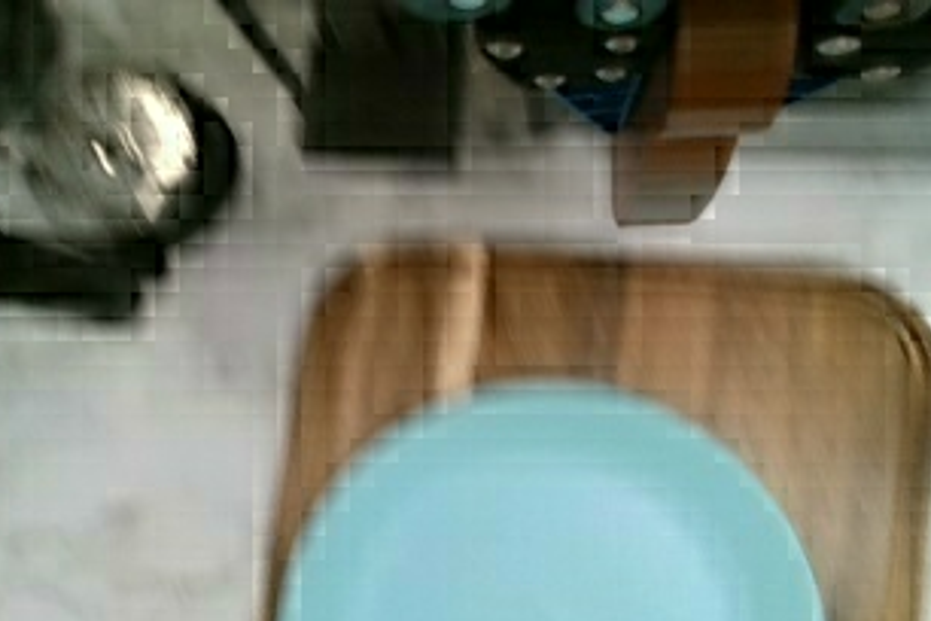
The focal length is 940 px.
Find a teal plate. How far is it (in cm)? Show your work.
Location: (552, 576)
Edge pixels: (296, 555), (804, 555)
Span in pixels = 804 - 296 = 508 px
Real span ≈ 23.7 cm
Distance from the camera = focal length * real span / span in pixels = 940 * 23.7 / 508 = 43.9 cm
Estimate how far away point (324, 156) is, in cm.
35.5
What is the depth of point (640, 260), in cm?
47.0
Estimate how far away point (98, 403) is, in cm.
50.9
